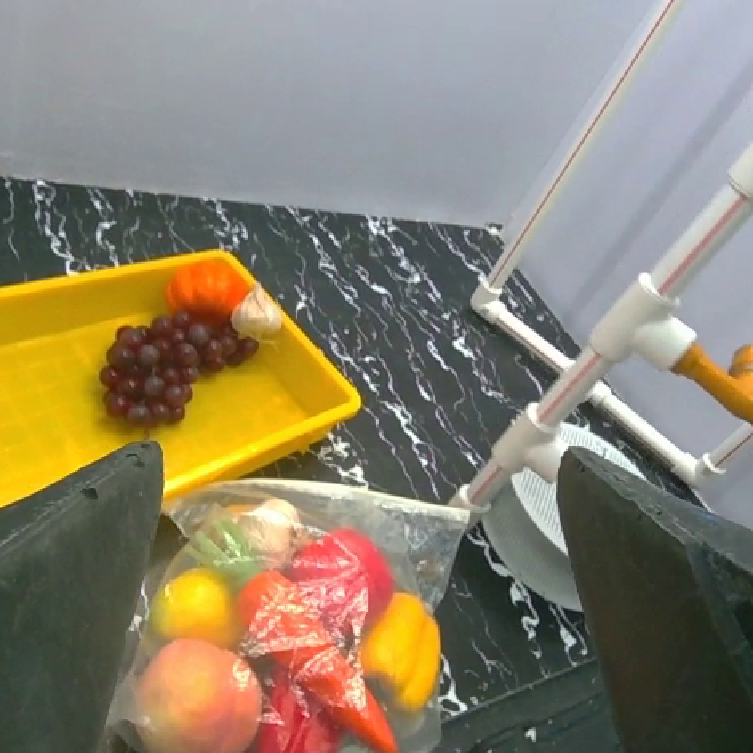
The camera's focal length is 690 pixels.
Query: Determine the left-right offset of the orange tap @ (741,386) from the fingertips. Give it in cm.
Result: 26.6 centimeters to the right
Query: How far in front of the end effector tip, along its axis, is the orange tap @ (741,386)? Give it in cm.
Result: 22.4 centimeters
